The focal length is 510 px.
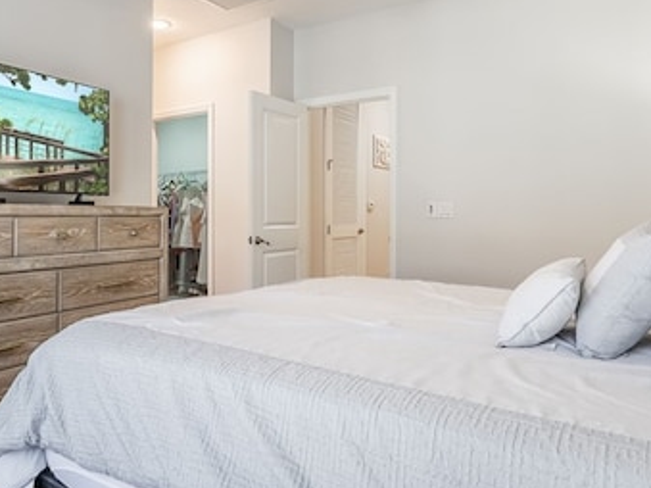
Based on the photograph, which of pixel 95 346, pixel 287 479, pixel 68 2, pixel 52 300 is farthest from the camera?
pixel 68 2

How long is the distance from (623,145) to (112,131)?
10.3 feet

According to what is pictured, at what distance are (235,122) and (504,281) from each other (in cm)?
233

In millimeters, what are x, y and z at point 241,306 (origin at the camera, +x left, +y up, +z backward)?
(289, -202, -1688)

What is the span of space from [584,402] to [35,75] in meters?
2.63

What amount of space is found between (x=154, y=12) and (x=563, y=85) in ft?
9.54

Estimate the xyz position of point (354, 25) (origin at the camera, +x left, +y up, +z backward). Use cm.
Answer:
(-21, 172, -400)

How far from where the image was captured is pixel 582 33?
328 cm

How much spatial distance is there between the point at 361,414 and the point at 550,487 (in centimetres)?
28

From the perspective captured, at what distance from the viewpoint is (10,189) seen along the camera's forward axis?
2312mm

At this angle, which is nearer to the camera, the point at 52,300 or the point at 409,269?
the point at 52,300

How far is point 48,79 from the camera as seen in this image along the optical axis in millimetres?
2459

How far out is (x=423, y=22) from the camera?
3.73 m

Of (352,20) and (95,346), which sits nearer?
(95,346)

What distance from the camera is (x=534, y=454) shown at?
78cm

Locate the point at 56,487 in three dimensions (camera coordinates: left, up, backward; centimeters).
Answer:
(69, -62, -127)

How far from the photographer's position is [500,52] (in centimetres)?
351

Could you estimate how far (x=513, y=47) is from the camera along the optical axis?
3464mm

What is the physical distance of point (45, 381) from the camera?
123cm

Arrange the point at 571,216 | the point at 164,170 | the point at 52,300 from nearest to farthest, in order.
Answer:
the point at 52,300 → the point at 571,216 → the point at 164,170

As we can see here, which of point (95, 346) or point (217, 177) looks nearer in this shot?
point (95, 346)

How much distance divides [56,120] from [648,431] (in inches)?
106

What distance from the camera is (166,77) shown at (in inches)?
176
